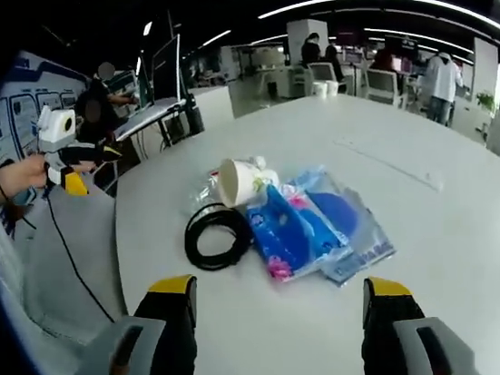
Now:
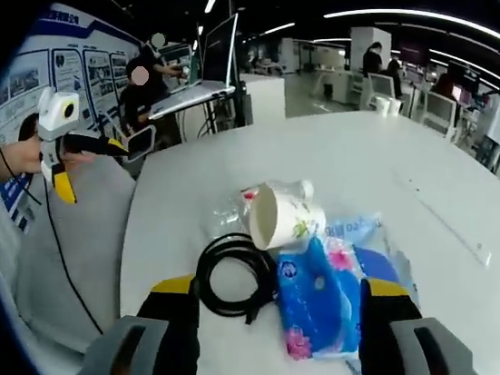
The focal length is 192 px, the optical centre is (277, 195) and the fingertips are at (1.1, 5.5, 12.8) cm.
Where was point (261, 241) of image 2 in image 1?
[229, 201]
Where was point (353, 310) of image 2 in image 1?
[315, 229]
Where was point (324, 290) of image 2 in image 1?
[288, 222]
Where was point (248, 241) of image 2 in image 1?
[223, 210]
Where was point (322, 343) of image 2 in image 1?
[299, 263]
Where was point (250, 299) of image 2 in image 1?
[231, 249]
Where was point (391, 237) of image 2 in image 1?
[337, 180]
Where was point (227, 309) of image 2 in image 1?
[214, 264]
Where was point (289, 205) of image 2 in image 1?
[245, 167]
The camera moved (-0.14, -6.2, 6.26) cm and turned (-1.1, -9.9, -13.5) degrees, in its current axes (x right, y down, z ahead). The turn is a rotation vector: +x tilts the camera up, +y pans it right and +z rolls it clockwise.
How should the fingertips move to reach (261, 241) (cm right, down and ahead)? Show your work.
In image 1: (229, 201)
Lens distortion: small
Corrected for the turn = (229, 201) rotated by (1.1, 9.9, 13.5) degrees = (263, 190)
Parallax in y = 190 - 241 = -51 px
Pixels from centre = 190 - 195 = -5 px
Depth = (focal length × move down - pixels from centre × move ahead) / parallax = (192 × (-6.2) - (-5) × 6.26) / (-51) = (-1190.4 - (-31.3)) / (-51) = -1159.1 / (-51) = 22.7 cm
Right of the camera ≈ -1.9 cm
Down from the camera ≈ 5.6 cm
Offset = (right, down, depth) - fingertips = (-1.9, 5.6, 22.7) - (1.1, 5.5, 12.8) = (-3.0, 0.1, 9.9) cm
Between the fingers? no
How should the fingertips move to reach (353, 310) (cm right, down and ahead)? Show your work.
In image 1: (315, 229)
Lens distortion: too large to triangulate
Depth by eye ≈ 15.2 cm
Right of the camera ≈ 7.3 cm
Down from the camera ≈ 11.1 cm
Offset = (right, down, depth) - fingertips = (7.3, 11.1, 15.2) - (1.1, 5.5, 12.8) = (6.2, 5.6, 2.4) cm
Between the fingers? no
